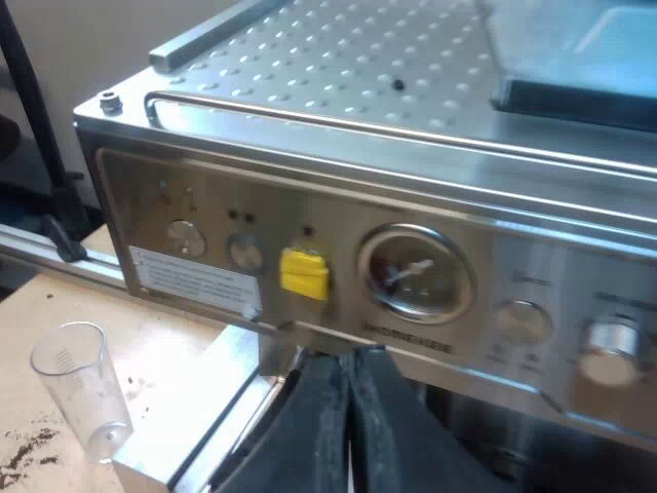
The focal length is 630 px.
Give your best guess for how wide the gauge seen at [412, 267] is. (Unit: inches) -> 2 in.
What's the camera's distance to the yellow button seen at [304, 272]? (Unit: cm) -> 25 cm.
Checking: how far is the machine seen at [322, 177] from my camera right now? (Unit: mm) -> 226 mm.
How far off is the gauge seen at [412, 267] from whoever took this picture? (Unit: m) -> 0.24 m.
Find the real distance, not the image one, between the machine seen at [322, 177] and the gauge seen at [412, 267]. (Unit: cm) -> 5 cm.
